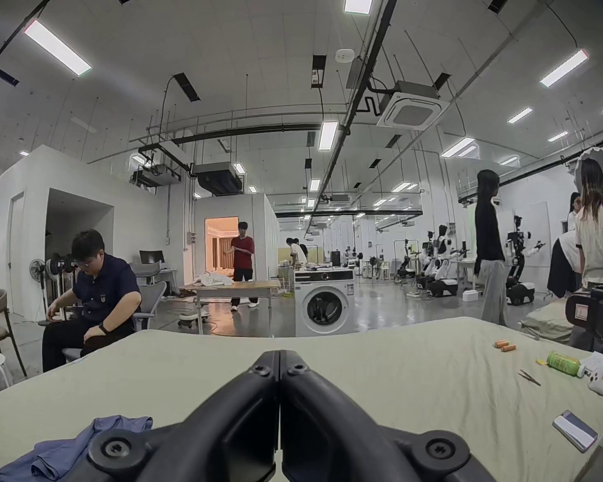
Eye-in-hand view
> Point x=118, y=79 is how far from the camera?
3528 mm, roughly.
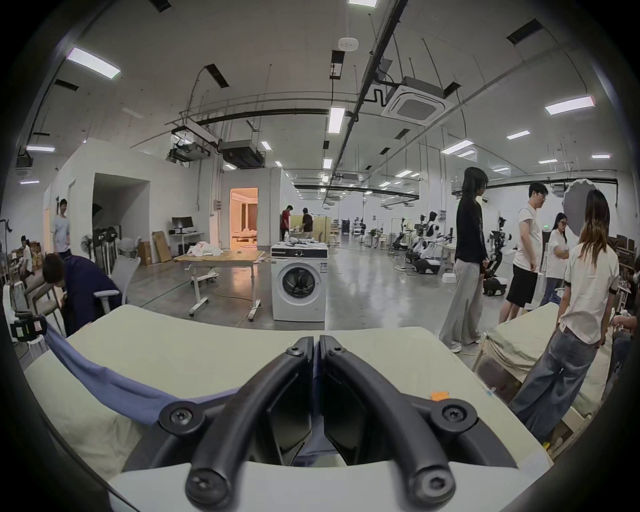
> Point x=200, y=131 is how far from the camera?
3377 mm, roughly.
